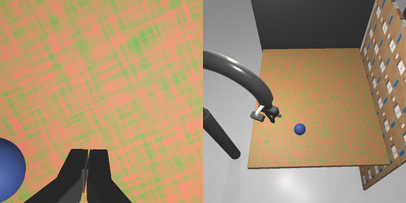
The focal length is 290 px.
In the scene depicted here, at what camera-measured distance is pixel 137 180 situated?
0.329 meters

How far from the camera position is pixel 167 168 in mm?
324

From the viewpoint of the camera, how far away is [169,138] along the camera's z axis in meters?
0.316

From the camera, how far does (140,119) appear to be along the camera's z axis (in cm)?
31.3

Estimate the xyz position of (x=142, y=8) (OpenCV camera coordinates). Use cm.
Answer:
(4.0, -9.1, 28.7)

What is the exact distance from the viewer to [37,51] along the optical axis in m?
0.303

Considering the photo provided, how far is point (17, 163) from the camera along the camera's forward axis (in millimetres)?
288

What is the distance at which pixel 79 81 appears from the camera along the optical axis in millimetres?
308

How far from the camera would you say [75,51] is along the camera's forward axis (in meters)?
0.301

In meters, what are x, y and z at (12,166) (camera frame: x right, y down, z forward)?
(-0.085, 0.062, 0.281)

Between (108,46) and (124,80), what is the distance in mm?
38

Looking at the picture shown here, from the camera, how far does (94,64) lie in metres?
0.302

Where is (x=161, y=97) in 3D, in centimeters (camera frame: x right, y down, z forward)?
(6.3, -0.4, 30.6)
